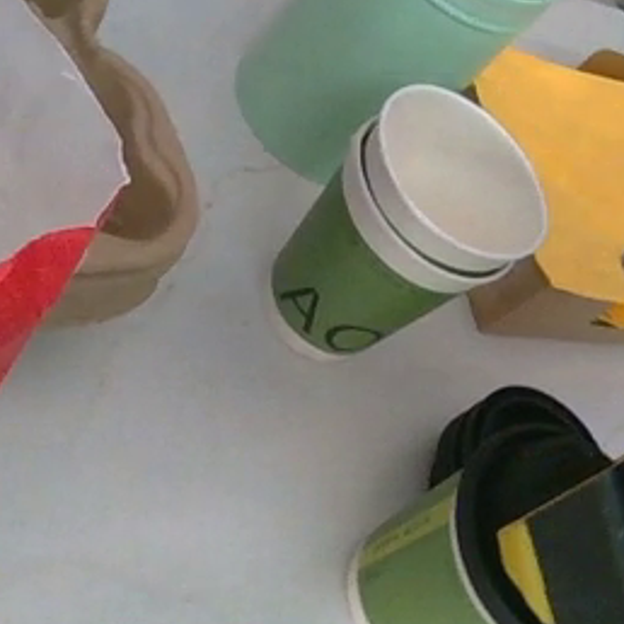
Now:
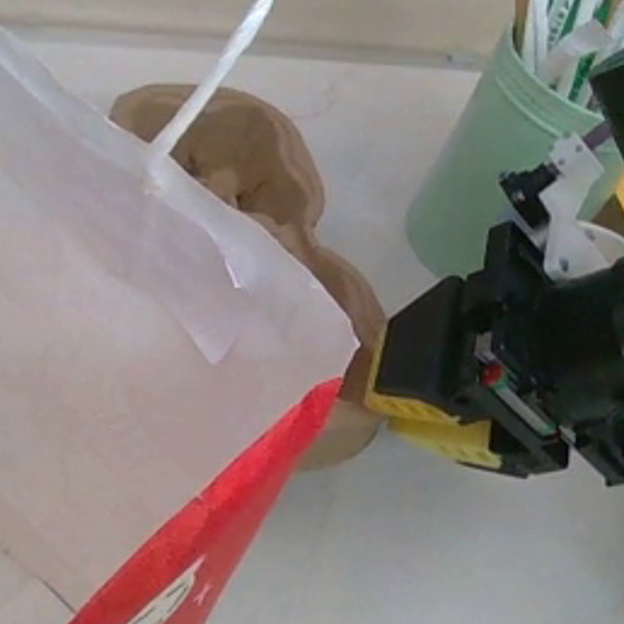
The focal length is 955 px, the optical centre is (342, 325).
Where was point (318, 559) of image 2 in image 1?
[73, 456]
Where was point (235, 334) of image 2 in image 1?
out of view
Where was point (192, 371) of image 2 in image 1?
out of view
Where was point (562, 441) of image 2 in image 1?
moved
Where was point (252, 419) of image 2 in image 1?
out of view
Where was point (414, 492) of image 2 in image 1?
[201, 387]
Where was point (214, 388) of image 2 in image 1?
out of view
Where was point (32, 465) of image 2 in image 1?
out of view
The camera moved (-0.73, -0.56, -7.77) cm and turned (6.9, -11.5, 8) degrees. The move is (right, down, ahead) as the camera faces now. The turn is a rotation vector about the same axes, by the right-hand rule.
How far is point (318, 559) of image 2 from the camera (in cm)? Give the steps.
Same point in image 1: (73, 456)
Lens distortion: small
With the camera's turn undone = (73, 456) rotated by (-6.9, 11.5, -8) degrees = (295, 592)
Shift in y = 592 − 559 = 33 px
Pixels from centre = 592 − 325 = 267 px
Depth = (focal length × move down − pixels from centre × move ahead) / shift = (955 × (-0.56) − 267 × (-7.77)) / 33 = (-534.8 − (-2074.59)) / 33 = 1539.79 / 33 = 46.7 cm
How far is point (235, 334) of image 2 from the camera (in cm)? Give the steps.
Same point in image 1: out of view, so can't triangulate
Depth by eye ≈ 24.6 cm
